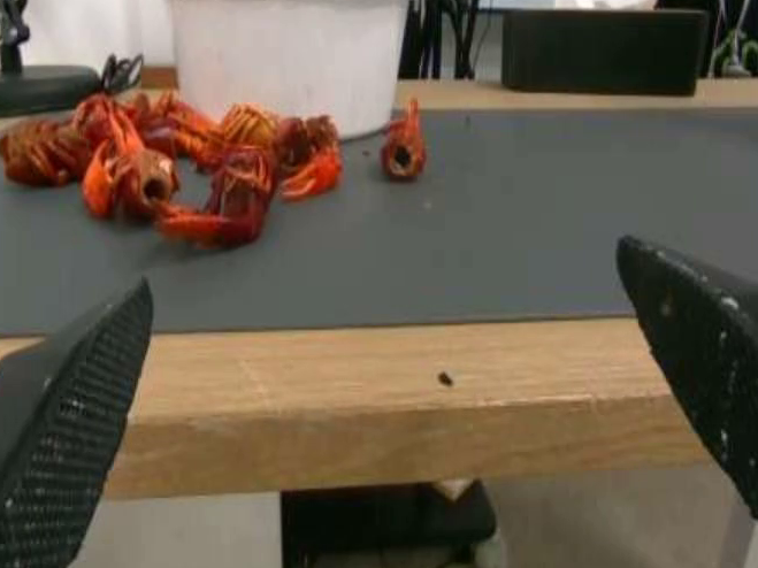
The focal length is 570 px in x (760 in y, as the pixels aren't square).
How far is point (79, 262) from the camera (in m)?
0.26
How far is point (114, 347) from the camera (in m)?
0.10
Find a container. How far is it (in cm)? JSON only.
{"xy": [298, 51], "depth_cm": 41.3}
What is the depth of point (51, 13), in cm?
74.0
